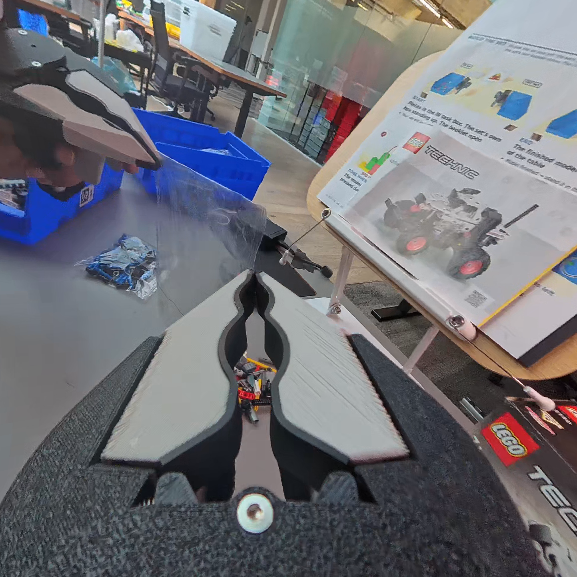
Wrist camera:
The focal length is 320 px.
Point (259, 416) closer than 0.2 m to the lens? Answer yes or no.
no
What distance separates point (170, 238) from the camera?
~0.212 m
Depth reading at point (50, 322)?
~0.313 m
Between point (110, 241) and point (574, 0), which is nearer the lens?
point (574, 0)
